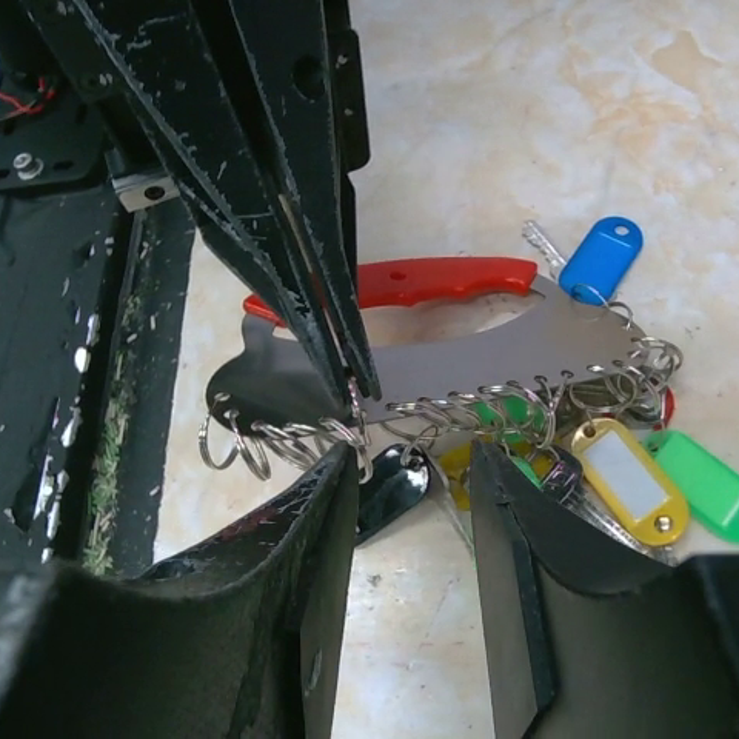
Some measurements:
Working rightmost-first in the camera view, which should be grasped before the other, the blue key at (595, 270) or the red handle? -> The blue key
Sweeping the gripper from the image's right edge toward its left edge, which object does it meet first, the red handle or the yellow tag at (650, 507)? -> The yellow tag
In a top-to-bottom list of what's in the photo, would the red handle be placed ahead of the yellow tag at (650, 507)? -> Yes
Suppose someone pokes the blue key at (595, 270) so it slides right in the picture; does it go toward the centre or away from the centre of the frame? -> Away from the centre
